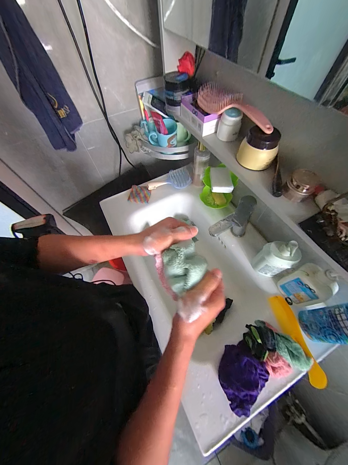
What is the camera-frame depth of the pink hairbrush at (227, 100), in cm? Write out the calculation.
Edges: (197, 98), (273, 127)
Physical size parallel to the image plane ≈ 19.3 cm
Size in the image = √((273 - 197)² + (127 - 98)²) = 81 px
Focal length ≈ 170 px
Depth = focal length · physical size / size in the image = 170 · 19.3 / 81 = 40.5 cm
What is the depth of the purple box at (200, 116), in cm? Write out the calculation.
Edges: (181, 99), (216, 130)
Physical size parallel to the image plane ≈ 13.1 cm
Size in the image = √((216 - 181)² + (130 - 99)²) = 47 px
Depth = focal length · physical size / size in the image = 170 · 13.1 / 47 = 47.4 cm
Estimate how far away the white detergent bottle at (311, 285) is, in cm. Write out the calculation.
Edges: (276, 284), (338, 284)
Physical size parallel to the image plane ≈ 15.9 cm
Size in the image = 338 - 276 = 62 px
Depth = focal length · physical size / size in the image = 170 · 15.9 / 62 = 43.6 cm
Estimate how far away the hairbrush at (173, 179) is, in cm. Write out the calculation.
Edges: (147, 188), (190, 175)
Physical size parallel to the image plane ≈ 19.6 cm
Size in the image = √((190 - 147)² + (188 - 175)²) = 45 px
Depth = focal length · physical size / size in the image = 170 · 19.6 / 45 = 74.0 cm
